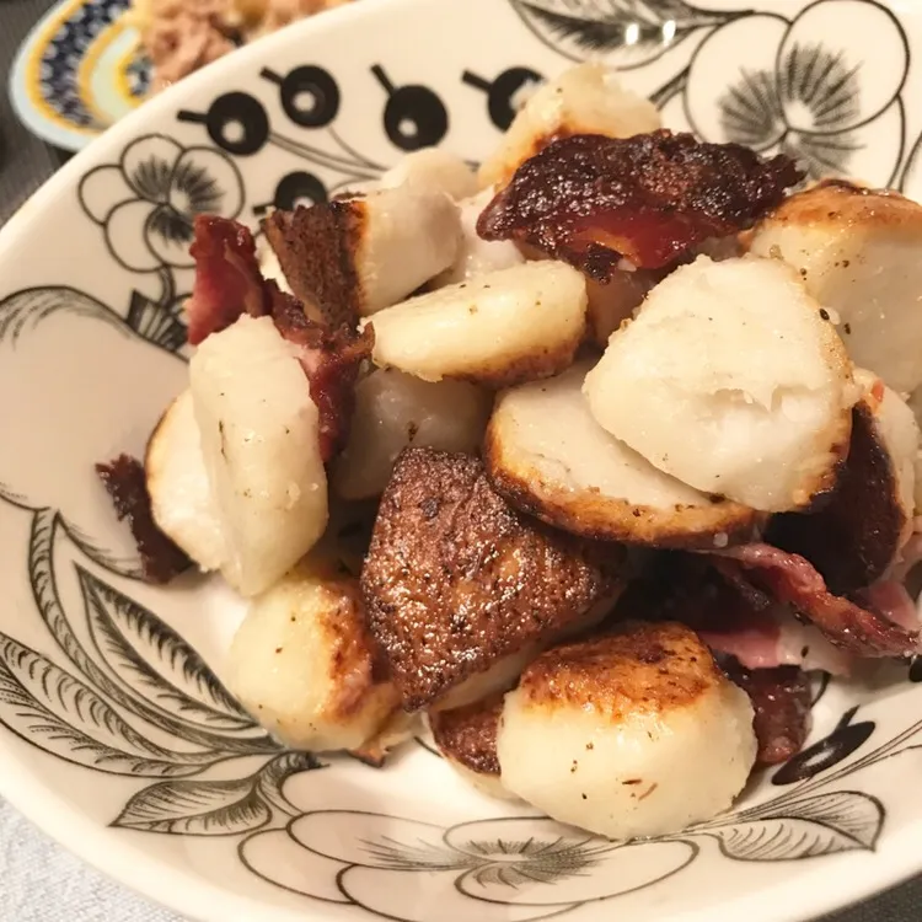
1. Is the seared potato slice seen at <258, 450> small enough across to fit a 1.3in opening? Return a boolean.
True
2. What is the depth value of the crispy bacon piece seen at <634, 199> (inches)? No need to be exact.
10in.
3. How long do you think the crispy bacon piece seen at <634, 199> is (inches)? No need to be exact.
2in.
